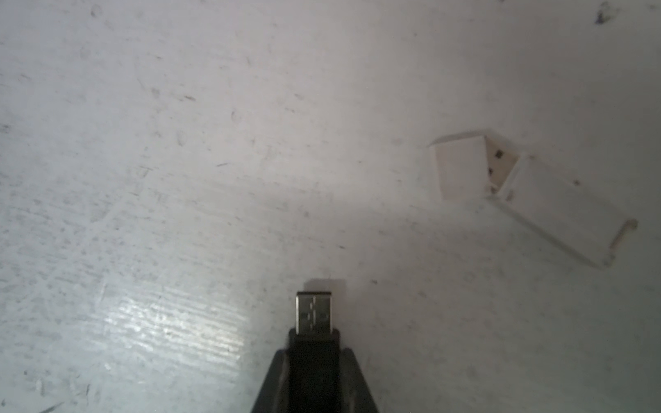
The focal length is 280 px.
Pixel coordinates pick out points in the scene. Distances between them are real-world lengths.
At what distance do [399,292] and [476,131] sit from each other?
2.23 inches

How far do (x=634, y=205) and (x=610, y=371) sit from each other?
0.178 feet

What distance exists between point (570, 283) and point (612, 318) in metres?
0.019

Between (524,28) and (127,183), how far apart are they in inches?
5.56

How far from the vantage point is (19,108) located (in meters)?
0.086

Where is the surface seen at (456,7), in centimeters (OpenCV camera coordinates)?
(4.1, -6.1, 9.4)

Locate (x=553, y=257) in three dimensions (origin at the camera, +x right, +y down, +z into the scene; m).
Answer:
(0.076, 0.016, 0.099)

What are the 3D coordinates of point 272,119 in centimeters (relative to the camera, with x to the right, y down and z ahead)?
(-2.0, -2.7, 9.1)

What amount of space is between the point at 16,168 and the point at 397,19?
137 mm

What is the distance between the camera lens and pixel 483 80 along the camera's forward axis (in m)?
0.095

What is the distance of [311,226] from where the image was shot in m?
0.094

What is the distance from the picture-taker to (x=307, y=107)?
9.2 centimetres

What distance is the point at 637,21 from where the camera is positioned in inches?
3.83

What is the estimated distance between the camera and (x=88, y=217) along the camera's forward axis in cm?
8.9

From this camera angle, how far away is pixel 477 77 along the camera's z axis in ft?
0.312

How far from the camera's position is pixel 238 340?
9.5 cm

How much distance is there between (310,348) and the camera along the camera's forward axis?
0.295 feet

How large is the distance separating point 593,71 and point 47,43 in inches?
7.14
